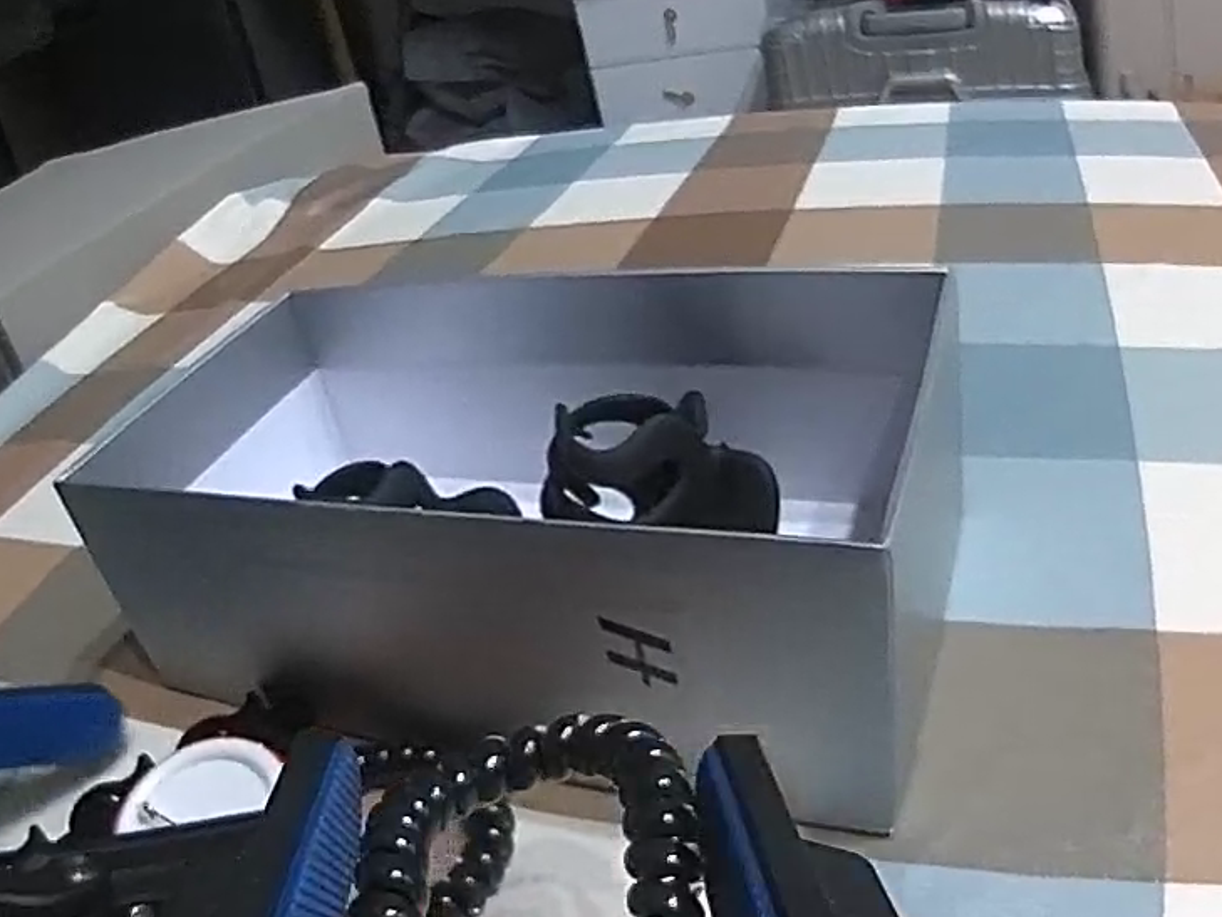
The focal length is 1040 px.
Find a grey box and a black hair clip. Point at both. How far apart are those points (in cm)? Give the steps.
Grey box: at (423, 626), depth ≈ 18.8 cm
Black hair clip: at (684, 481), depth ≈ 21.7 cm
Offset in the image plane ≈ 5.9 cm
Depth offset = 21.7 - 18.8 = 2.9 cm
Total distance = √(offset in the image plane² + depth offset²) = √(5.9² + 2.9²) = 6.6 cm
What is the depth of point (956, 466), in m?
0.201
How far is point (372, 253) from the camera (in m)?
0.508
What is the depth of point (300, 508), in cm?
18.3
